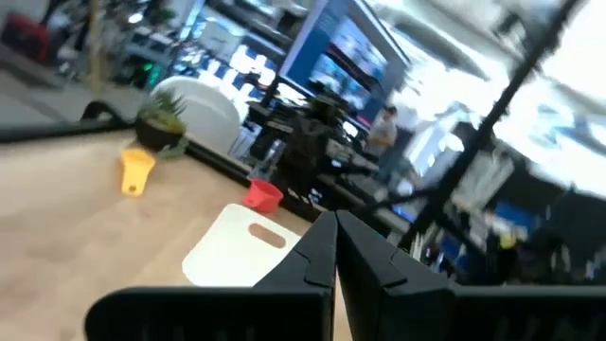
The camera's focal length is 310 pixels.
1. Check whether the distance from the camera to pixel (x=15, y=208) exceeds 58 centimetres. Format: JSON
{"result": false}
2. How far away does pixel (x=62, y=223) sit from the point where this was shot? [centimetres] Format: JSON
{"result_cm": 34.1}
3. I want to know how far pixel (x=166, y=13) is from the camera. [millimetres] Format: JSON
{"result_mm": 4151}
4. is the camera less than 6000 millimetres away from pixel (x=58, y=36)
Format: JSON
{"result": true}
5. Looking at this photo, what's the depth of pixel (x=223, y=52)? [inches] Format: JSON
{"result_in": 165.6}
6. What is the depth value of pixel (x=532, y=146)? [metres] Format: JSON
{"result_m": 3.796}
